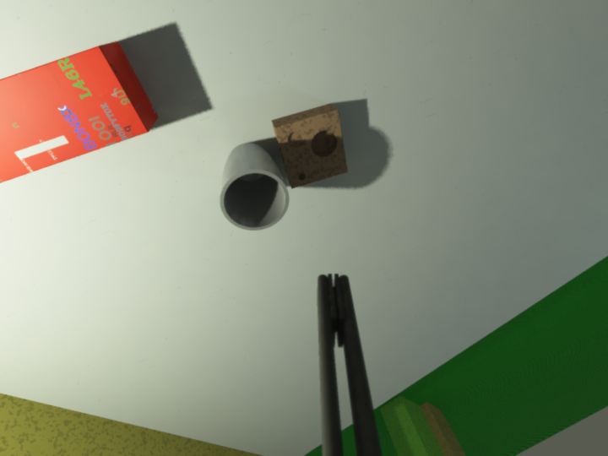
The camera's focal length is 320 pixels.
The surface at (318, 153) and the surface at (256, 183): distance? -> ~8.4 centimetres.
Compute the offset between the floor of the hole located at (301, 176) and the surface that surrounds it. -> ~0.6 centimetres.
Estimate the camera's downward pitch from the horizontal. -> ~55°.
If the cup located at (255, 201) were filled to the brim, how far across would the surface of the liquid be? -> ~5.9 centimetres.
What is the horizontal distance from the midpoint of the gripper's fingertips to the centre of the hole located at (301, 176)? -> ~8.3 centimetres.
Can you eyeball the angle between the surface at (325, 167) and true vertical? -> ~90°.
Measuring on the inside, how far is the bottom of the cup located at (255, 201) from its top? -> ~9.5 centimetres.
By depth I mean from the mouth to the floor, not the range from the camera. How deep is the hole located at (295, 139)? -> ~0.4 centimetres.
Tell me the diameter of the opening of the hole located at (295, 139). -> ~1.8 centimetres.
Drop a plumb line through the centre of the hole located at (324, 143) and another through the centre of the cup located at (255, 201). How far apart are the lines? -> ~8.9 centimetres.
